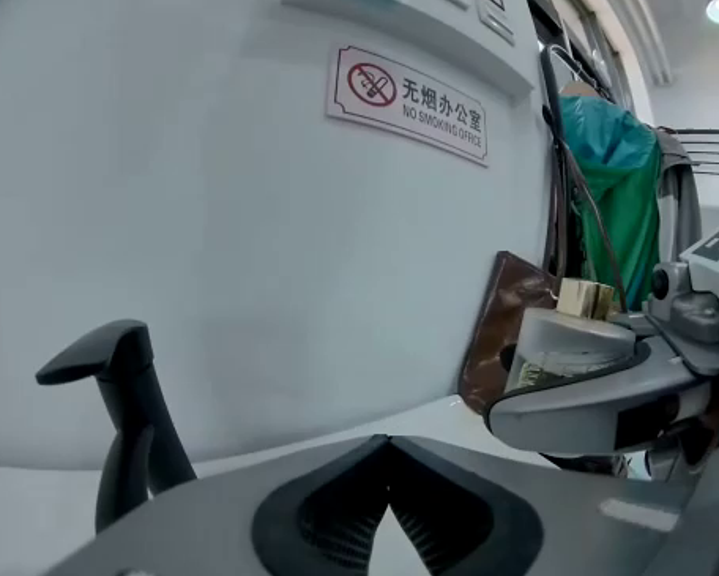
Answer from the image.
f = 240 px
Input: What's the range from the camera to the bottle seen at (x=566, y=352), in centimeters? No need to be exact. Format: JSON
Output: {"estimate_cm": 9}
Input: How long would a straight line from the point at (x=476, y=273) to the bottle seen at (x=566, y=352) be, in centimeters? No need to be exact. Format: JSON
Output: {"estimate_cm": 27}
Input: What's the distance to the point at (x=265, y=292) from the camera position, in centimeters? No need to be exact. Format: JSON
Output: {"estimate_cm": 23}
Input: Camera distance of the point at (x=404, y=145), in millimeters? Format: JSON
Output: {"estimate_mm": 272}
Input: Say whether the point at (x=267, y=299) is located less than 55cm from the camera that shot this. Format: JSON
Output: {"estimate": true}
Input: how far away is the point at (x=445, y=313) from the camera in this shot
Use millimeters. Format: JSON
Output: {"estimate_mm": 319}
